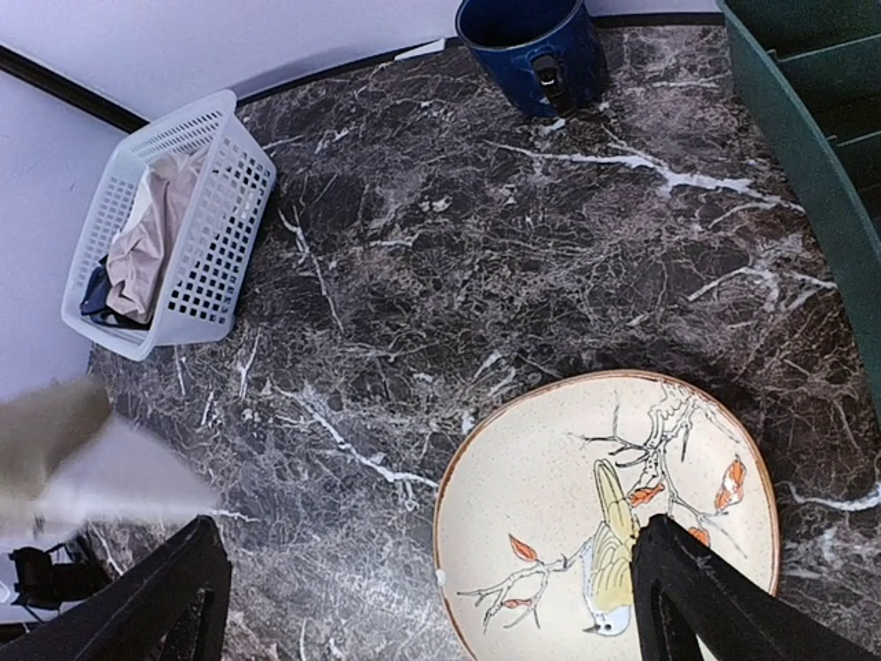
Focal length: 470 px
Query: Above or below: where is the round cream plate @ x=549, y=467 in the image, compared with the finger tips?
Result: In the image, the round cream plate @ x=549, y=467 is above the finger tips.
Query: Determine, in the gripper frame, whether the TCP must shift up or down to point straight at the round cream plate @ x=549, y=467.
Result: You'd move down.
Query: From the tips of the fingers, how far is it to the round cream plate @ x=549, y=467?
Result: My estimate: 18.1 centimetres.
